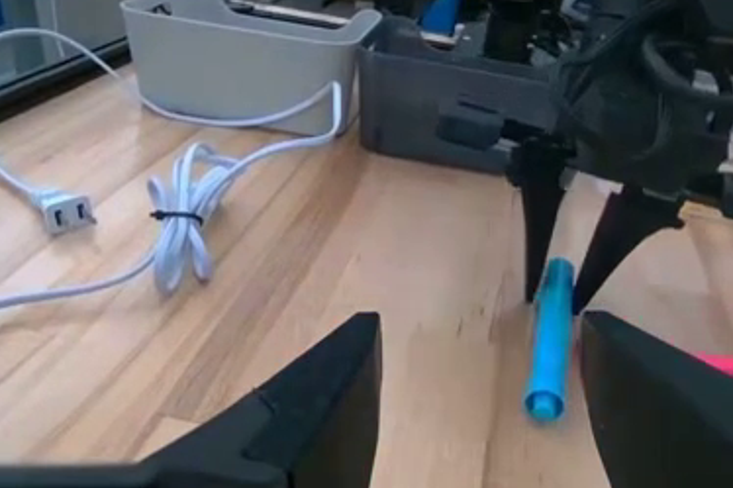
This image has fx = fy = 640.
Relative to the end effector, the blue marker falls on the right.
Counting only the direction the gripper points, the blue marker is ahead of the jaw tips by 18.9 cm.
